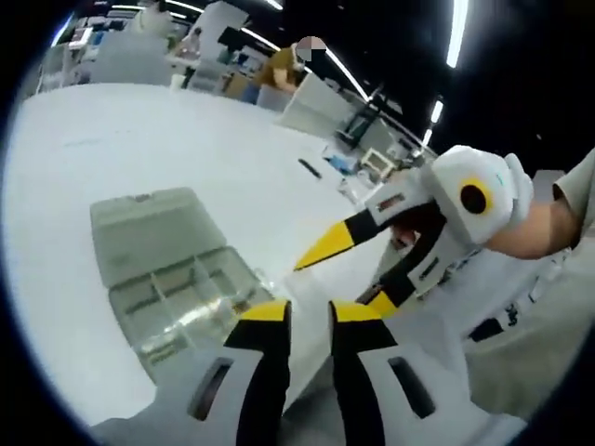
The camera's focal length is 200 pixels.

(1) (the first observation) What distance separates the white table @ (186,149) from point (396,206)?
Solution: 46.2 cm
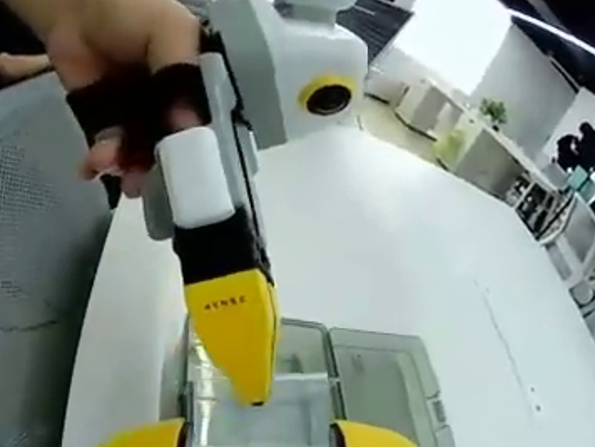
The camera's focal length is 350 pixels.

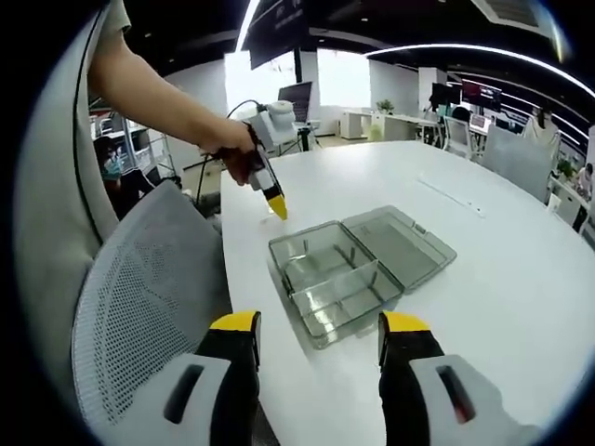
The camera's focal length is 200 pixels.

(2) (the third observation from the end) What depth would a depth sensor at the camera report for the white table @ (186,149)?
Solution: 39.2 cm
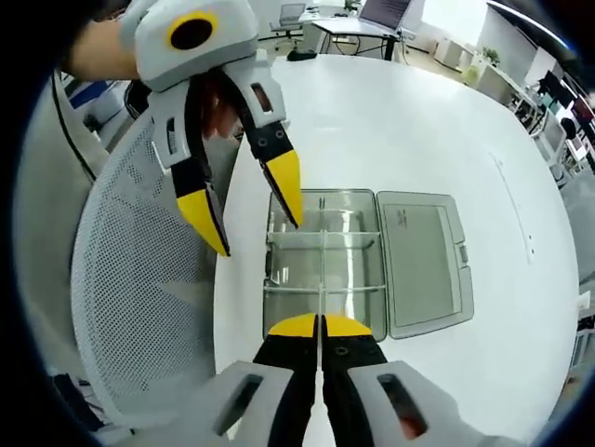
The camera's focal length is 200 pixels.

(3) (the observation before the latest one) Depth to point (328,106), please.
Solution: 415.7 cm
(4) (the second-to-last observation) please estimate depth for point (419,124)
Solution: 324.4 cm
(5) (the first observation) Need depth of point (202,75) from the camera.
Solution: 195.1 cm
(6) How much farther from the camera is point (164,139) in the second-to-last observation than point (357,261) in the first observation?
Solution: 180.6 cm
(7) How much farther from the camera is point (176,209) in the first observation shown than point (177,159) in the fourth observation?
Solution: 14.9 cm
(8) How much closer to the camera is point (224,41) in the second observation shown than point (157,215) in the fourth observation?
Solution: 6.3 cm
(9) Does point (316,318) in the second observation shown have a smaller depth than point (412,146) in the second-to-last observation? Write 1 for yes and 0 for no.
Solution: 1
